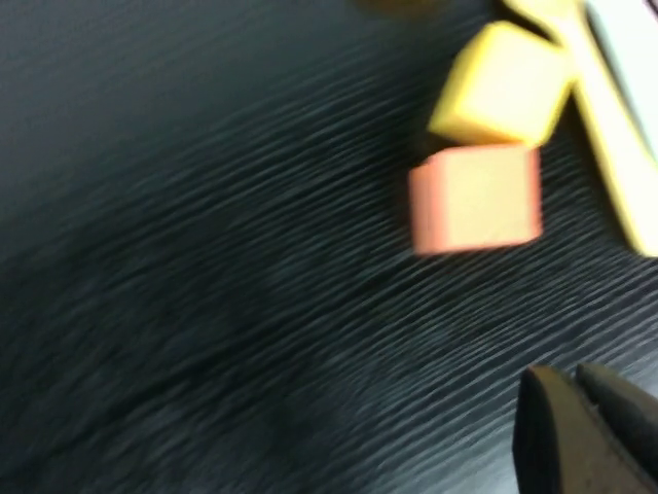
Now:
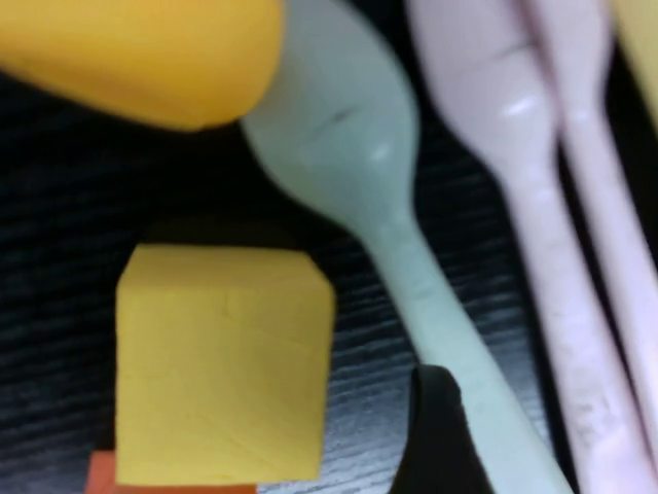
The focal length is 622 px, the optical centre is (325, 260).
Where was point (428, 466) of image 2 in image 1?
on the gripper
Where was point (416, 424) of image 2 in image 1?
on the gripper
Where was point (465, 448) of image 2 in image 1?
on the gripper
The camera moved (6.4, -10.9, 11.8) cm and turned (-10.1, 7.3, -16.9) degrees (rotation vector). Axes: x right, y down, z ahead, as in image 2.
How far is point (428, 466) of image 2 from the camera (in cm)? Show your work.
Same point in image 1: it moves with the camera, so can't triangulate
Depth by eye ~ 7.8 cm
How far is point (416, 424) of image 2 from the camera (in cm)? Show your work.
Same point in image 1: it moves with the camera, so can't triangulate
Depth by eye ~ 8.9 cm
